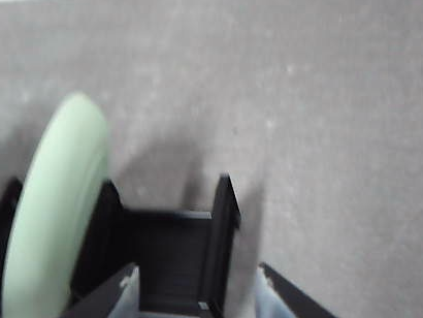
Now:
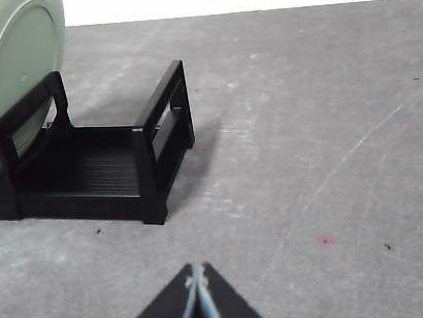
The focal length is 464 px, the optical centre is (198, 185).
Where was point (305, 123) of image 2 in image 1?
[348, 197]
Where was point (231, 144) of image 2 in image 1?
[277, 226]
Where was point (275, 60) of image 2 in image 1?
[314, 79]
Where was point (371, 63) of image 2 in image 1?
[417, 93]
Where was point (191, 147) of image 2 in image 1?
[238, 228]
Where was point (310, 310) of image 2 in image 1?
out of view
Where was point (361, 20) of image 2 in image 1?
[408, 2]
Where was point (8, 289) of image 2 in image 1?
out of view
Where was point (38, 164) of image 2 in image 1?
[104, 264]
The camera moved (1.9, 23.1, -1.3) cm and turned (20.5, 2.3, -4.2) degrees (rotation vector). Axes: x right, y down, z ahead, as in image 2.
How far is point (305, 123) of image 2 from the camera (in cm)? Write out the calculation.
In image 1: (348, 197)
Lens distortion: small
Without the rotation = (348, 197) rotated by (-20.5, -2.3, 4.2) degrees = (331, 382)
Shift in y = 382 - 123 = 259 px
Pixels from centre = 382 - 185 = 197 px
Depth = (focal length * move down - pixels from centre * move ahead) / shift = (464 * 23.1 - 197 * (-1.3)) / 259 = (10718.4 - (-256.1)) / 259 = 10974.5 / 259 = 42.4 cm
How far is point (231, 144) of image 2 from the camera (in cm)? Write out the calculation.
In image 1: (277, 226)
Lens distortion: small
Without the rotation = (277, 226) rotated by (-20.5, -2.3, 4.2) degrees = (255, 412)
Shift in y = 412 - 144 = 268 px
Pixels from centre = 412 - 185 = 227 px
Depth = (focal length * move down - pixels from centre * move ahead) / shift = (464 * 23.1 - 227 * (-1.3)) / 268 = (10718.4 - (-295.1)) / 268 = 11013.5 / 268 = 41.1 cm
